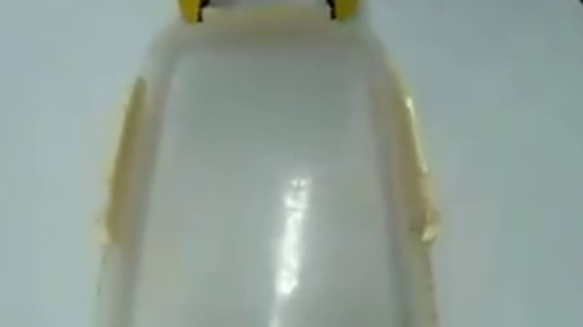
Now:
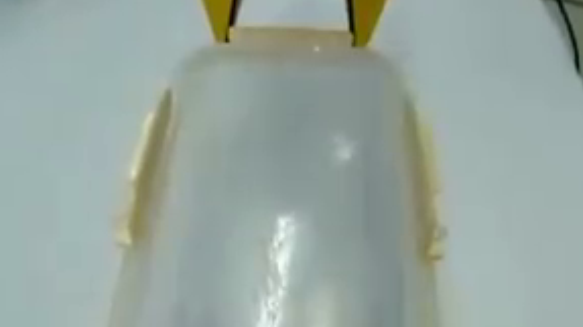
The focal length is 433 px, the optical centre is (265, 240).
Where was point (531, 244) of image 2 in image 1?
out of view
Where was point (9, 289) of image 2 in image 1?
out of view
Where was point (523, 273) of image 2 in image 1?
out of view
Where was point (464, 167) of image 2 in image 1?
out of view
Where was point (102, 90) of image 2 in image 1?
out of view
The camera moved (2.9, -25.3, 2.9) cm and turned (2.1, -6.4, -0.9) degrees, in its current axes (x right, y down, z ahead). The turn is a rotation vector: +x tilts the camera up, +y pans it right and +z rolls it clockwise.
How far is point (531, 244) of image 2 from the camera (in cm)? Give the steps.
In image 1: out of view, so can't triangulate
Depth ≈ 22.3 cm
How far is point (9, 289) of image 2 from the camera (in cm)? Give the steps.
In image 1: out of view, so can't triangulate
Depth ≈ 25.8 cm
